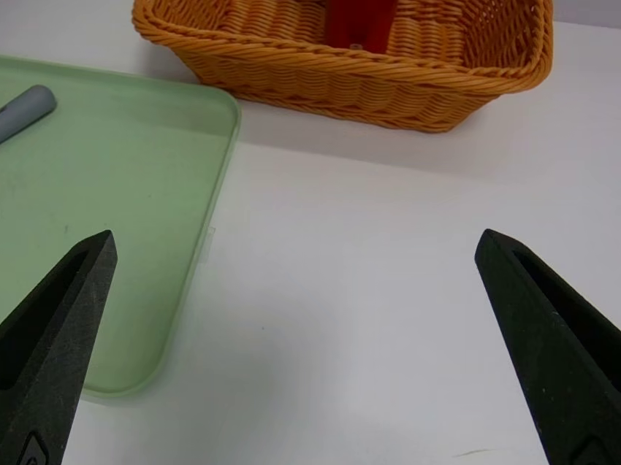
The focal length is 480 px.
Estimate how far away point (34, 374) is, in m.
0.076
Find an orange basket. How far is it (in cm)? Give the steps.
Position in the image: (367, 81)
Opposite edges: (186, 66), (551, 66)
Size in pixels = 551 − 186 = 365 px
Physical size ≈ 26.2 cm
Depth = focal length × physical size / size in pixels = 480 × 26.2 / 365 = 34.5 cm
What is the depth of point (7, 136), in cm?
39.5
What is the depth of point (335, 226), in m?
0.359
